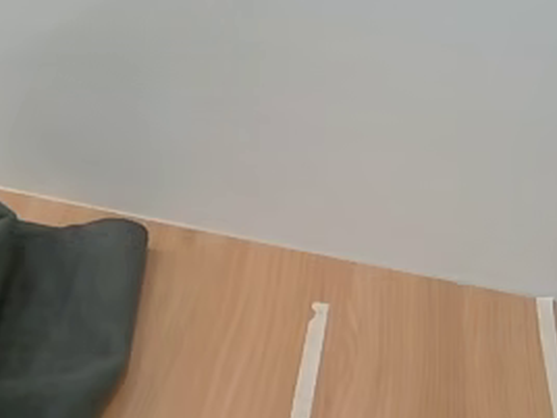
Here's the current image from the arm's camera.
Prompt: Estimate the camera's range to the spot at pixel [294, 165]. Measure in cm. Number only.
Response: 59.4

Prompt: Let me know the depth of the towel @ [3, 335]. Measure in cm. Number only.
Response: 50.6

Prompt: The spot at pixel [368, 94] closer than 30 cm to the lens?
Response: No.

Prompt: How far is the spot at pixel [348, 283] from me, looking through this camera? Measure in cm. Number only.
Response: 60.9

